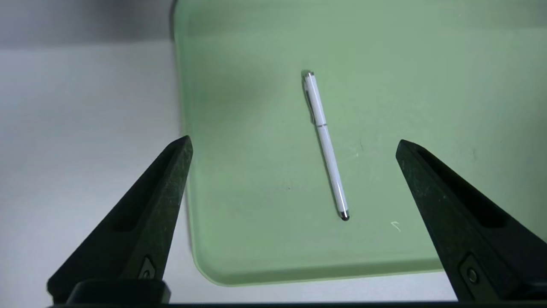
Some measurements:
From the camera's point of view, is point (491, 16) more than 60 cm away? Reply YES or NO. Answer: NO.
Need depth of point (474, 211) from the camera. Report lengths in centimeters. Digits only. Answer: 8.1
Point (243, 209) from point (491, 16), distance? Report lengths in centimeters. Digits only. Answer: 28.5
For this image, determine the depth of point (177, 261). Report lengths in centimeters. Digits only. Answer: 26.1
